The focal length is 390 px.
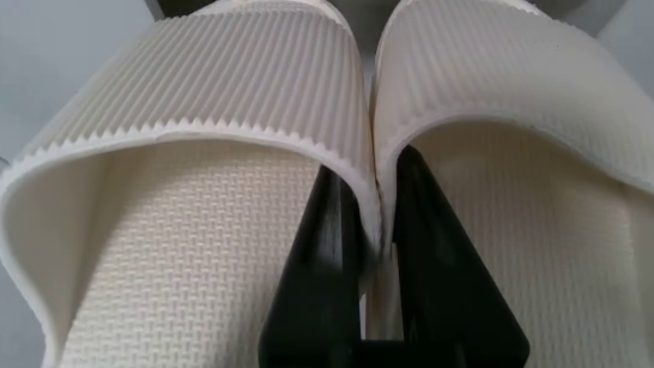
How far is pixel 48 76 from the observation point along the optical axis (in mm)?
268

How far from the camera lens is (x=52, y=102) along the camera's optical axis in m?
0.295

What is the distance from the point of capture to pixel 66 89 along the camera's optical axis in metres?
0.278

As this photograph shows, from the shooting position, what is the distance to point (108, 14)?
0.697 feet

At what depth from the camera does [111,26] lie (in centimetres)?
22.0

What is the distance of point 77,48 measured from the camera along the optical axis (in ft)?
0.786

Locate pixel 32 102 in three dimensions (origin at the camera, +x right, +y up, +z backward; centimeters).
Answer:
(-22.0, 6.1, -29.8)

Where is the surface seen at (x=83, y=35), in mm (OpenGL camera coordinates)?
(-141, 86, -229)

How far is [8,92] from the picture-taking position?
0.290 meters

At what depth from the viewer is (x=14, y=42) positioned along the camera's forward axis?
0.790 feet

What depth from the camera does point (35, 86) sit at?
280mm
